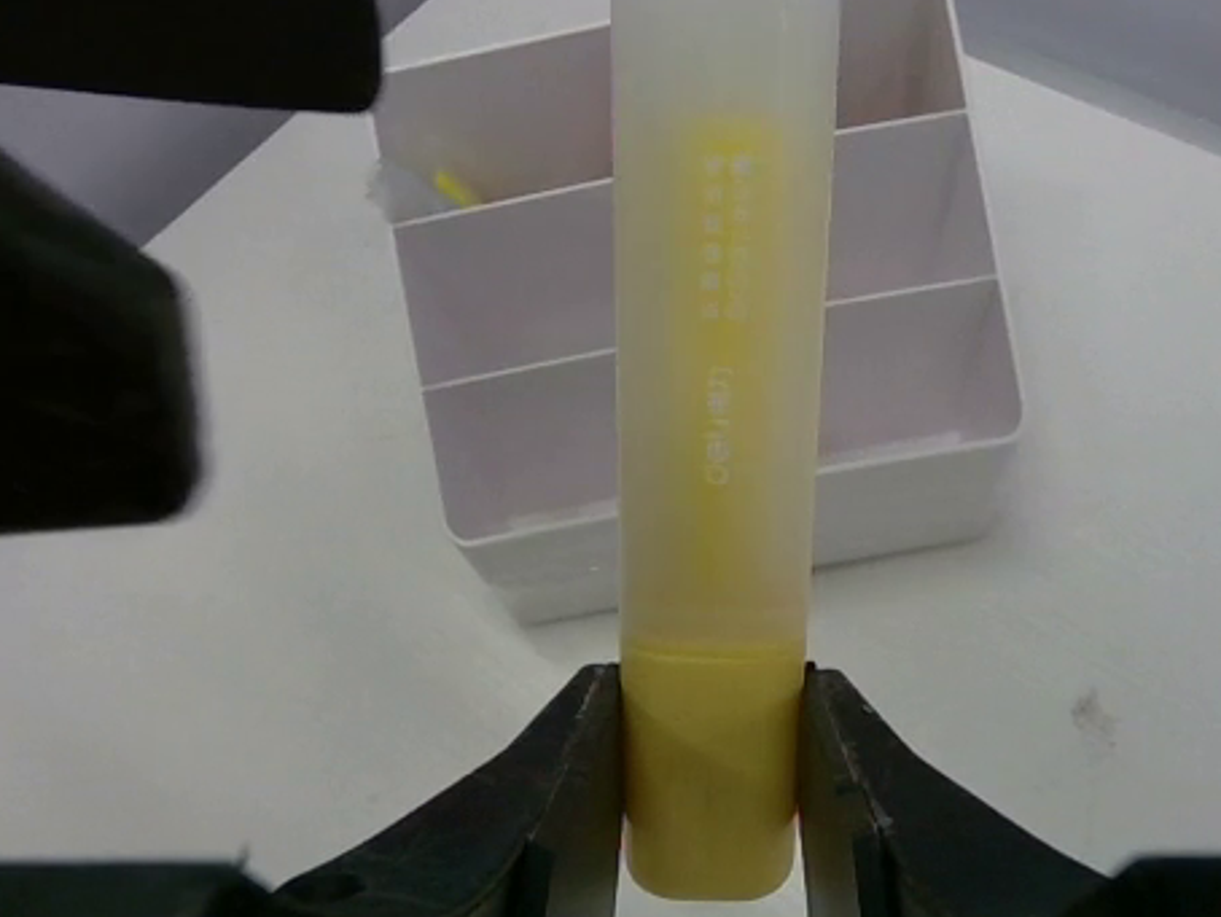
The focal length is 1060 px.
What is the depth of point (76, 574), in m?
0.435
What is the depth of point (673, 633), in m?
0.127
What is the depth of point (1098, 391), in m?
0.416
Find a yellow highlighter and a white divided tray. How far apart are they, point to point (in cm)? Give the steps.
Yellow highlighter: pixel (722, 12), depth ≈ 10.7 cm
White divided tray: pixel (506, 278), depth ≈ 36.5 cm
Gap across the image ≈ 8.0 cm
Depth gap = 36.5 − 10.7 = 25.8 cm
Straight-line distance = √(gap across the image² + depth gap²) = √(8.0² + 25.8²) = 27.0 cm
